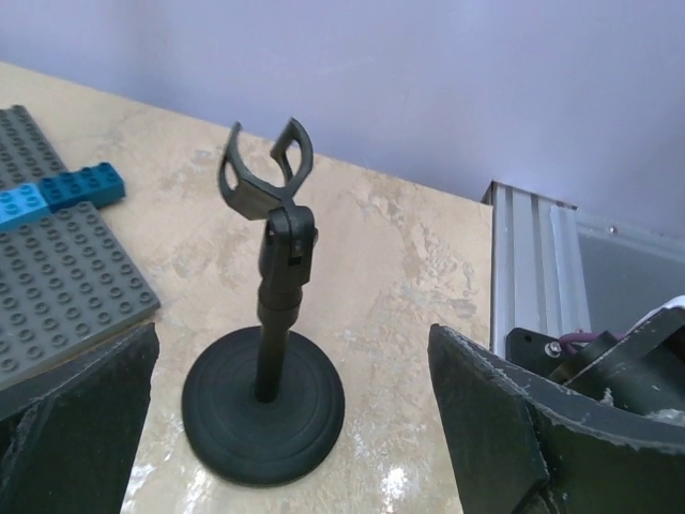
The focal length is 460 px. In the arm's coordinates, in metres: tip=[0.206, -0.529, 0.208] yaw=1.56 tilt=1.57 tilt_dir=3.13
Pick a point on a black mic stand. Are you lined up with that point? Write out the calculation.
Black mic stand: at (269, 363)
Where the gripper would land, going straight down: (264, 498)
Offset right in the image ≈ -0.005 m
Offset up in the image ≈ 0.055 m
Image right, in the arm's axes = (cos(yaw), sin(yaw)) = (cos(1.56), sin(1.56)) = (0.011, 1.000)
Image up, in the arm's axes = (-sin(yaw), cos(yaw)) = (-1.000, 0.011)
Move = offset right · image right + offset up · image up = -0.005 · (0.011, 1.000) + 0.055 · (-1.000, 0.011) = (-0.055, -0.004) m
Target = tip + move = (0.206, -0.529) + (-0.055, -0.004) = (0.151, -0.533) m
Distance to move = √((-0.055)² + (-0.004)²) = 0.055 m
Lined up (within 0.02 m)? 0.055 ≥ 0.02, so no
